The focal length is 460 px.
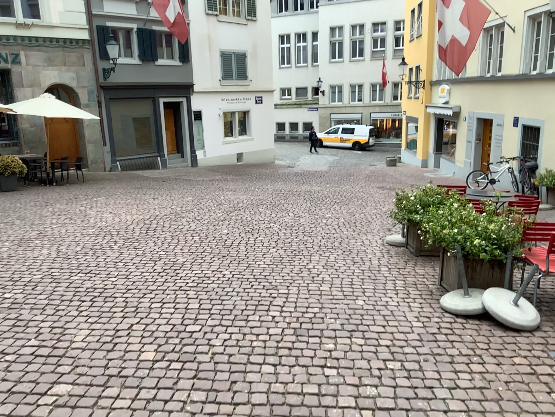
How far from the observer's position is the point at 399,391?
9.13ft

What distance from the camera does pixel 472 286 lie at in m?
4.29

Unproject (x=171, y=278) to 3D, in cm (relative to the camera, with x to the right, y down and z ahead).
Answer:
(-109, 74, 494)

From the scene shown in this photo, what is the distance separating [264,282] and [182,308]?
1.06 m

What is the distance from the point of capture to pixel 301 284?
4824mm

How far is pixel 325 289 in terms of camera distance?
470cm

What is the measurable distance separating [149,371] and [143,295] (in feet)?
5.02

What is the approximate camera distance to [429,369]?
3.06m

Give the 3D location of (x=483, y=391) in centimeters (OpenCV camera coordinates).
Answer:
(128, 111, 280)

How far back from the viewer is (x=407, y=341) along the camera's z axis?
11.5 ft

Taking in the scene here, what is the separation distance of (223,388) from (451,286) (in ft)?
8.30

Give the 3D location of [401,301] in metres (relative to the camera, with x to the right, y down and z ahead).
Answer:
(1.21, 0.87, 4.34)

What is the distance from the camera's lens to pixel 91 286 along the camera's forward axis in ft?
15.2

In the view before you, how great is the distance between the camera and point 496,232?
4.17 metres

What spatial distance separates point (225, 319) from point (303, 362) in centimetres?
96

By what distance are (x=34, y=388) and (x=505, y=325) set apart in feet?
11.4

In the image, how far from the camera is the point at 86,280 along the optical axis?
192 inches

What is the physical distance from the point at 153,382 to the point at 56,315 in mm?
1534
